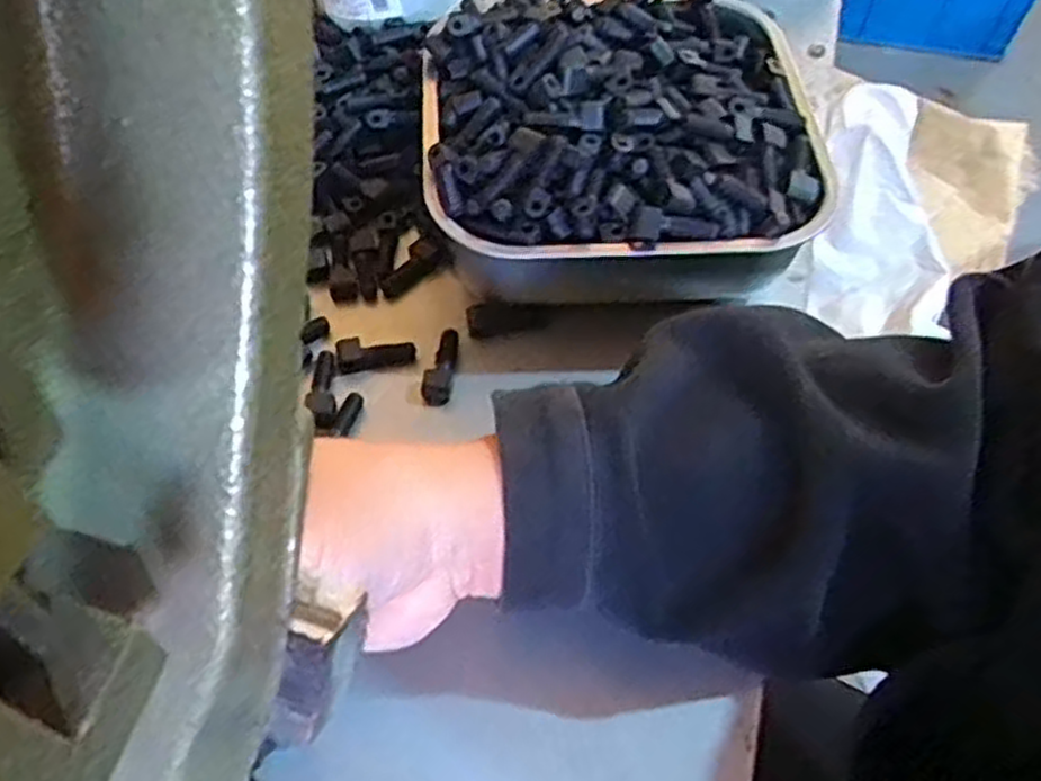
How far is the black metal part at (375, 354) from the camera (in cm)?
40.8
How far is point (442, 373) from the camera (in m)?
0.395
